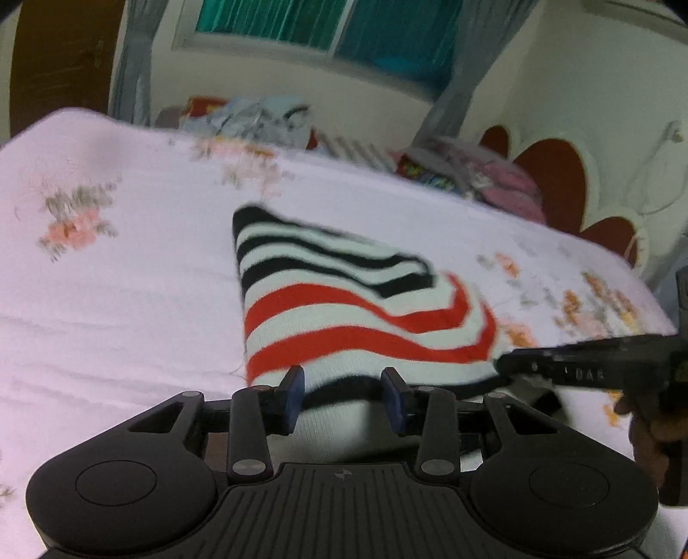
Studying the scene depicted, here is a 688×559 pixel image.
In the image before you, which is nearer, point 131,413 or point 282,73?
point 131,413

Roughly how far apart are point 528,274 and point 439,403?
49.8 centimetres

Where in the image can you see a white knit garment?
(344, 310)

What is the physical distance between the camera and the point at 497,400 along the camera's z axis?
0.294 feet

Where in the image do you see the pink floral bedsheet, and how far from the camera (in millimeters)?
(108,301), 192 millimeters

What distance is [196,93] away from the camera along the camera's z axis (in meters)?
1.330

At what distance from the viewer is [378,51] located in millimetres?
1475

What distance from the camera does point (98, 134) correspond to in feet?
1.069

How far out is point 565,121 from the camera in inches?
51.12

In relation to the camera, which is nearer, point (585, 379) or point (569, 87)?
point (585, 379)

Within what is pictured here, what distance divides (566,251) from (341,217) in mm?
648

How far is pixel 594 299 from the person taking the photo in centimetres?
55.0

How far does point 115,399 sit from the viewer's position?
0.491ft

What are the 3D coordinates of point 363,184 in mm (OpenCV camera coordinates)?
(31, -180, 498)

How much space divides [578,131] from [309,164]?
1.671 m

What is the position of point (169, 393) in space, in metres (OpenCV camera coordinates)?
(-0.106, 0.059, 0.169)

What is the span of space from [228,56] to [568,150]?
6.051 feet

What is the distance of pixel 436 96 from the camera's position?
5.598 feet

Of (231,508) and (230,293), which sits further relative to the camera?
(230,293)
